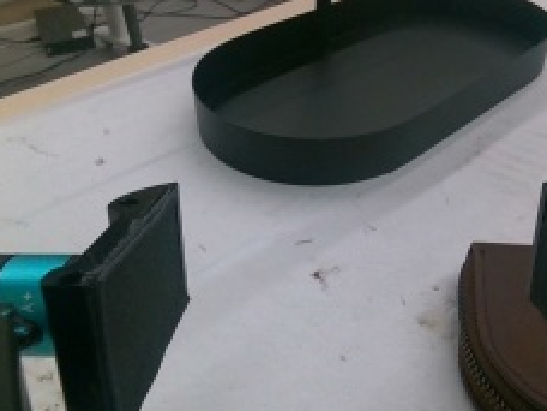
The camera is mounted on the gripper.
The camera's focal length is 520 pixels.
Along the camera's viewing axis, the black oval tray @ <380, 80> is thirty-eight centimetres out.
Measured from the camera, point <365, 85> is thirty-seven centimetres away.
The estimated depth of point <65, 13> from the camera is two hundred twenty-two centimetres.
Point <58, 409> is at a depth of nineteen centimetres.
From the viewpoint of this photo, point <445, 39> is forty-three centimetres away.
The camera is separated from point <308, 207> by twenty-seven centimetres.
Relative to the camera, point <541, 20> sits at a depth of thirty-nine centimetres.
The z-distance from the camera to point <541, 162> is twenty-nine centimetres.
